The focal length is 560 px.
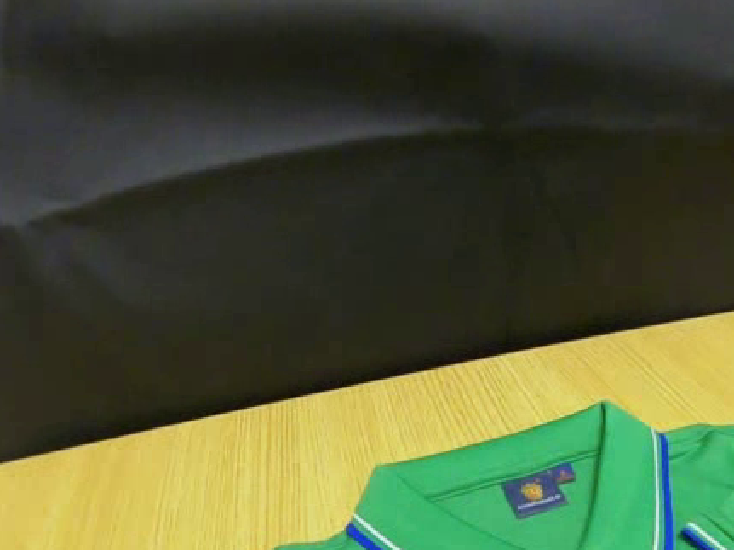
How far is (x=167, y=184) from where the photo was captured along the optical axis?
0.316m

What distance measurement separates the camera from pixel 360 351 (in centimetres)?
37.0

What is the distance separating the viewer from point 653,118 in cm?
33.4

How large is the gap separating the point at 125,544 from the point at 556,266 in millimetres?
342

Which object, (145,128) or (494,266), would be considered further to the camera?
(494,266)

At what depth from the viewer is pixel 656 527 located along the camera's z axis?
0.632ft

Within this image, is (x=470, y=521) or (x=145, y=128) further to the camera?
(x=145, y=128)

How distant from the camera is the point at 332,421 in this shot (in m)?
0.327

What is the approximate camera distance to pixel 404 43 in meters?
0.306

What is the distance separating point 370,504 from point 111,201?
0.830 feet

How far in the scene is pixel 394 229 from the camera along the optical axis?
34.6 centimetres

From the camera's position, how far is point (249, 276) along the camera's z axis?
1.123 ft

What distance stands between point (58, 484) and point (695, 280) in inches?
20.15

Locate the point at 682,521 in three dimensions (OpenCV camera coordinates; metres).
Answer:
(0.143, 0.122, 0.193)

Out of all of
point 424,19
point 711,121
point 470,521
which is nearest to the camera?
point 470,521

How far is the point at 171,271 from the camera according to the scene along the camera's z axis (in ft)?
1.090

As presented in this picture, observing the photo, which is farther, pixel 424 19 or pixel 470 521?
pixel 424 19

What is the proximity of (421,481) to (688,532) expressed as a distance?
0.444 ft

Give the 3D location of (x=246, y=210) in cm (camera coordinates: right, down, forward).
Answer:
(-7.4, -4.7, 32.9)

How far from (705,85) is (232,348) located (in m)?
0.394

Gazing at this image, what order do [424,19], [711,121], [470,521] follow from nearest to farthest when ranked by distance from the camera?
[470,521]
[424,19]
[711,121]

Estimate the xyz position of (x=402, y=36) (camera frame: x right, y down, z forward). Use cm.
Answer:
(1.3, -16.8, 30.5)

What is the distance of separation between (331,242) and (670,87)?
0.263 meters
